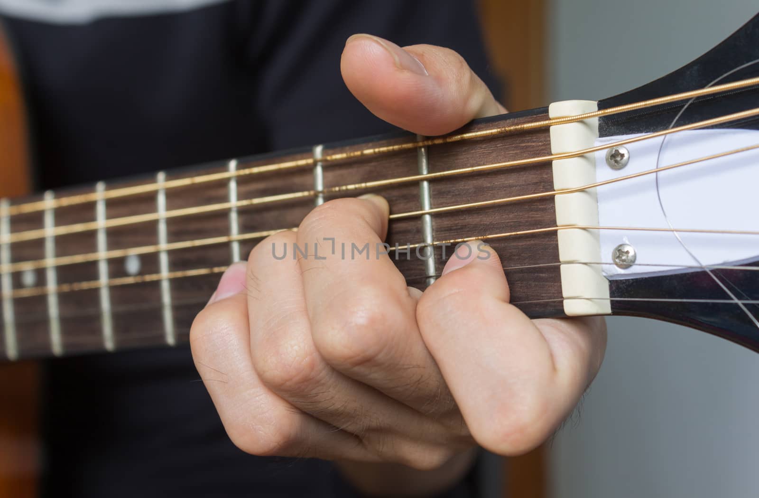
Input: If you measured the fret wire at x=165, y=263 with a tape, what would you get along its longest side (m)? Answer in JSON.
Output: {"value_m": 0.049}
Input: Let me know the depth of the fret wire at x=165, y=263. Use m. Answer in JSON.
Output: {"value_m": 0.221}
